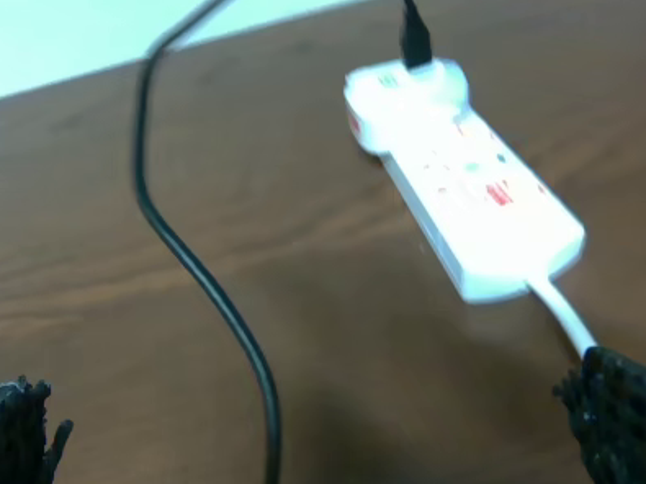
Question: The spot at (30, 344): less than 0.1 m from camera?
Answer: No.

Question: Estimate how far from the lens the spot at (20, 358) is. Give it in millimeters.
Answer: 277

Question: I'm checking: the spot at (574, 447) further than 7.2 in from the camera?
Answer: No.

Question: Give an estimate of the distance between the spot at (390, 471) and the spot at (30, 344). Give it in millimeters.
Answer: 203

